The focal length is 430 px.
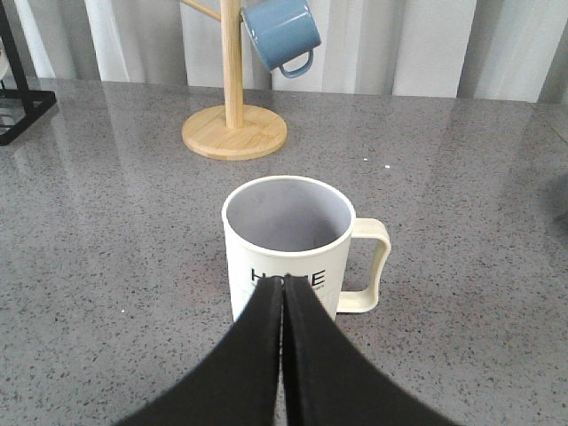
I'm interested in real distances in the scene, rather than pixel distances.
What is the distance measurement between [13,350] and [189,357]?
119 mm

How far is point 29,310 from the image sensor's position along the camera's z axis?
1.062 feet

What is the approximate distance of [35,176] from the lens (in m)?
0.467

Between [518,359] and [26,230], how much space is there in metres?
0.415

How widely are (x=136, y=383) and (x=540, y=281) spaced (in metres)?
0.319

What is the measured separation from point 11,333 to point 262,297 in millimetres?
288

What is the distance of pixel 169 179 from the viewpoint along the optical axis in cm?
46.8

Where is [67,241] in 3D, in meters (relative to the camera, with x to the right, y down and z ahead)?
(-0.193, 0.034, 0.385)

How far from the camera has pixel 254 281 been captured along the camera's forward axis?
25.9cm

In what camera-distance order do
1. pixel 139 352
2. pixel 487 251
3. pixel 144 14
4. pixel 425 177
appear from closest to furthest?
pixel 139 352 < pixel 487 251 < pixel 425 177 < pixel 144 14

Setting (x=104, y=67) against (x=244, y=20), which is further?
(x=104, y=67)

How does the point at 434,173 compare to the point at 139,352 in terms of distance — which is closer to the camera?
the point at 139,352

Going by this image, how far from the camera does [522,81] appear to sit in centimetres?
65.6

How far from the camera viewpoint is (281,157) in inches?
20.22

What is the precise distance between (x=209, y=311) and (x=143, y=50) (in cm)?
50.0

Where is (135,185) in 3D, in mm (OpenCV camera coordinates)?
(-159, -19, 457)

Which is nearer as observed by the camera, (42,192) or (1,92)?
(42,192)

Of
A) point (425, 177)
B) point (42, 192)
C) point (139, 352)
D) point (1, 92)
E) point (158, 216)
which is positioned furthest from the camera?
point (1, 92)

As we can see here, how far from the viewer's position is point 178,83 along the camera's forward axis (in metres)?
0.717

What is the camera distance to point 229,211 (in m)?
0.277

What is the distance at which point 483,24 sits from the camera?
0.618 metres

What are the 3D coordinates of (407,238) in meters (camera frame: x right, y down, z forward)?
(0.111, 0.032, 0.401)

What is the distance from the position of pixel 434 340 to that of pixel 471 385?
0.122ft
